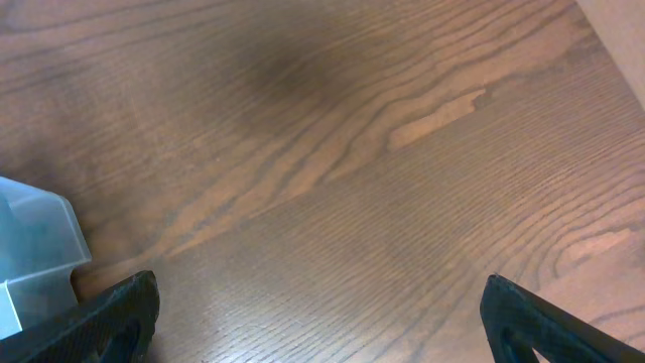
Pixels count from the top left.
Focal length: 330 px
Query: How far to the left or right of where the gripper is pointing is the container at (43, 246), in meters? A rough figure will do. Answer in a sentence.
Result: The TCP must translate sideways to align with the container at (43, 246), by 0.20 m to the left.
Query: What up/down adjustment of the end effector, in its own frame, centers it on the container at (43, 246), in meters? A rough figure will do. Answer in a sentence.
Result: For the arm to point straight at the container at (43, 246), its up/down shift in the gripper's frame is 0.07 m down.
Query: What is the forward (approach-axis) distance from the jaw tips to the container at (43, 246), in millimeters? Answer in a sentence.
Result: In the gripper's forward direction, the gap from the tips to the container at (43, 246) measures 121 mm.
